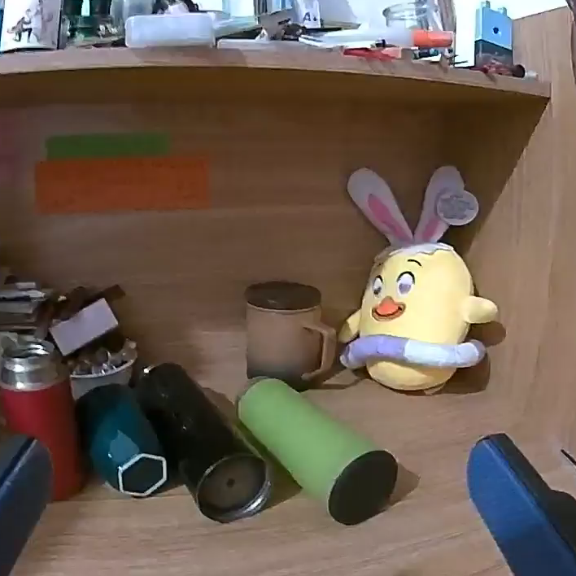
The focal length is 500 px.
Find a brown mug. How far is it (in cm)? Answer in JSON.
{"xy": [284, 333], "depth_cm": 56.6}
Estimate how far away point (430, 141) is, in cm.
64.3
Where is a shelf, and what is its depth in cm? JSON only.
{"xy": [181, 68], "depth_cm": 36.1}
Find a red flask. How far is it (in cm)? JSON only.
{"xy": [42, 414], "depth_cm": 35.2}
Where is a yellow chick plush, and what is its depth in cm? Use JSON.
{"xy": [416, 316], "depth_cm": 54.0}
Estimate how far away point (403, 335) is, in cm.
54.2
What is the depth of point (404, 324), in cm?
54.5
